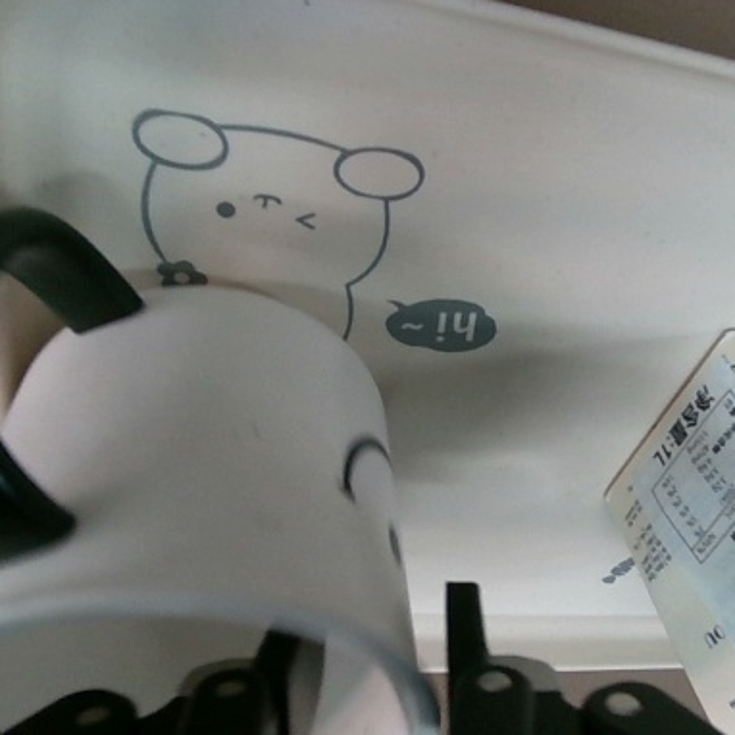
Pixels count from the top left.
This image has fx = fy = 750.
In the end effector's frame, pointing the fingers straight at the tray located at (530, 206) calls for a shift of 0.033m right and 0.093m up.
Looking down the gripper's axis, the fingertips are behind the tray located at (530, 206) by 0.014m.
